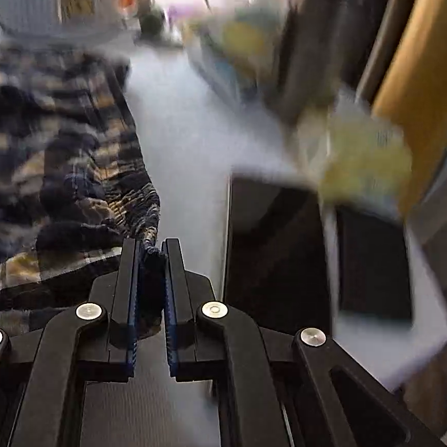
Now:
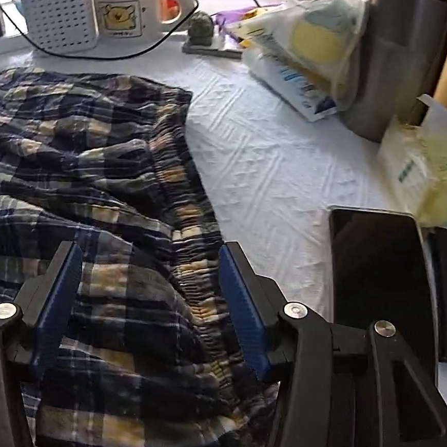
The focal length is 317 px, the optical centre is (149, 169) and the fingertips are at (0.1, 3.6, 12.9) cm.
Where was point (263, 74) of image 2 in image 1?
[201, 62]
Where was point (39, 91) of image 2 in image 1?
[4, 64]
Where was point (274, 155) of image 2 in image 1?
[196, 128]
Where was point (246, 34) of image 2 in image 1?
[188, 29]
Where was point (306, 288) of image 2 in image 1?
[206, 243]
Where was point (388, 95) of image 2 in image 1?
[307, 87]
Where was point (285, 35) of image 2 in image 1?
[219, 33]
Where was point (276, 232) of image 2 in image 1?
[186, 193]
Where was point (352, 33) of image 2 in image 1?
[276, 34]
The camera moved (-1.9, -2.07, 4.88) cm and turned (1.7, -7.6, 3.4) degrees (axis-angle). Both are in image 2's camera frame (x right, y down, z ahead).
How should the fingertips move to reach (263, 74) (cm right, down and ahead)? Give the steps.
Match in image 1: (201, 62)
Lens distortion: too large to triangulate
Depth ~ 31.2 cm
Right of the camera ~ 12.1 cm
Down from the camera ~ -10.1 cm
From the fingertips = (right, down, depth) - fingertips = (12.1, -10.1, 31.2) - (0.1, 3.6, 12.9) = (12.0, -13.7, 18.3) cm
Between the fingers? no
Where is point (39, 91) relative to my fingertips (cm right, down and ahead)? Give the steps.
Match in image 1: (4, 64)
Lens distortion: too large to triangulate
Depth ~ 27.3 cm
Right of the camera ~ -10.1 cm
Down from the camera ~ -7.2 cm
From the fingertips = (right, down, depth) - fingertips = (-10.1, -7.2, 27.3) - (0.1, 3.6, 12.9) = (-10.2, -10.8, 14.4) cm
Between the fingers? no
